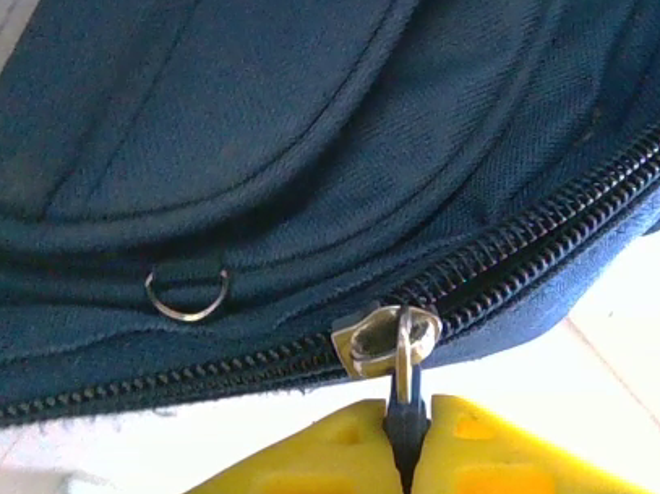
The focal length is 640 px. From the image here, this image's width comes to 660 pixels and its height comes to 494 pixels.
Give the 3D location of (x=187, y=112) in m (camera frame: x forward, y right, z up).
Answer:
(0.173, -0.038, 0.036)

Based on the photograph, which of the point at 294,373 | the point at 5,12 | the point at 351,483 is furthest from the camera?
the point at 5,12

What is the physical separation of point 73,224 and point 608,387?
0.199 metres

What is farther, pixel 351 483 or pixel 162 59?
pixel 162 59

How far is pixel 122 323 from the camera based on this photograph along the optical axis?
0.552 ft

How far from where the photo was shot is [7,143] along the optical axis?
0.554 ft

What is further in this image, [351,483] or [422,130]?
[422,130]

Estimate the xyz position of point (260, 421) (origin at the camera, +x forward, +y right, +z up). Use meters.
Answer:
(0.206, -0.021, -0.054)

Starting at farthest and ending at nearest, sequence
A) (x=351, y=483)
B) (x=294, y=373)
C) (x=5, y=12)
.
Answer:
(x=5, y=12) → (x=294, y=373) → (x=351, y=483)

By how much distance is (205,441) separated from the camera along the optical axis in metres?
0.202

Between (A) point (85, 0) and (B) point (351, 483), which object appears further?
(A) point (85, 0)

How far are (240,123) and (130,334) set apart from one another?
6.2cm

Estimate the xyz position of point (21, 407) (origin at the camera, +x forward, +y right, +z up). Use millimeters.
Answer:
(173, -77, -40)

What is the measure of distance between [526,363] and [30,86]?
0.182 metres

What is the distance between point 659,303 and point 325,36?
0.557ft

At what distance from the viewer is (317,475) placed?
74 mm

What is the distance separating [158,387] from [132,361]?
10 mm

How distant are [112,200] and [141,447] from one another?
7.5cm

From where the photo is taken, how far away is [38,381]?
0.563ft

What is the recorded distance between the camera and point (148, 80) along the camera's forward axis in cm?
17.3

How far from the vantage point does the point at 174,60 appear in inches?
6.85

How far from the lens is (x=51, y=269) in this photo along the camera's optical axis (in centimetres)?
17.2

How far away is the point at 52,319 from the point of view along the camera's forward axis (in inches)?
6.63
